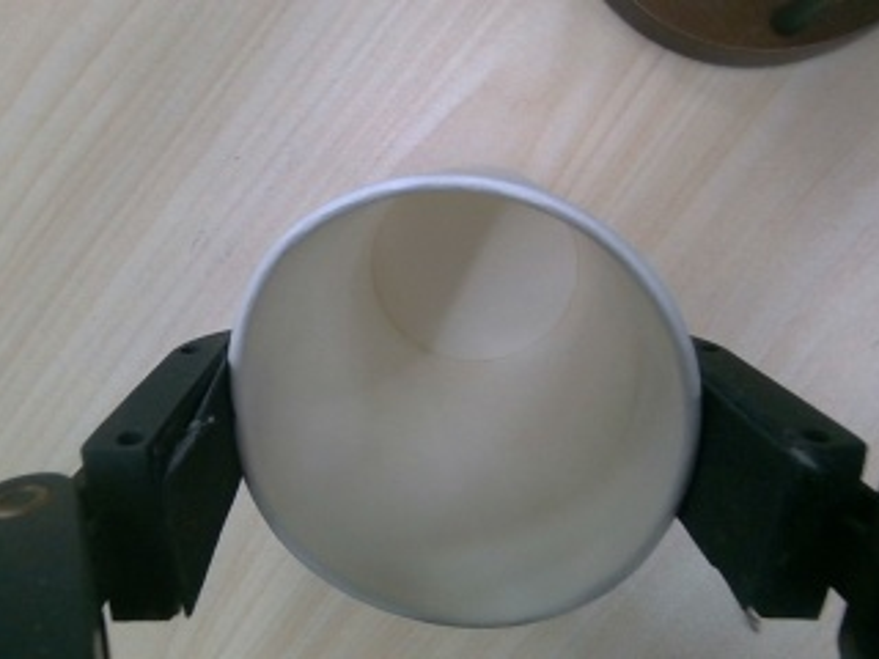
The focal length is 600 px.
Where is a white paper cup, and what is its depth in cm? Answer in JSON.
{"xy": [468, 377], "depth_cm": 14.0}
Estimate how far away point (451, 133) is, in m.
0.176
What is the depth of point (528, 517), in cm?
9.6
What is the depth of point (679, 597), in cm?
17.4
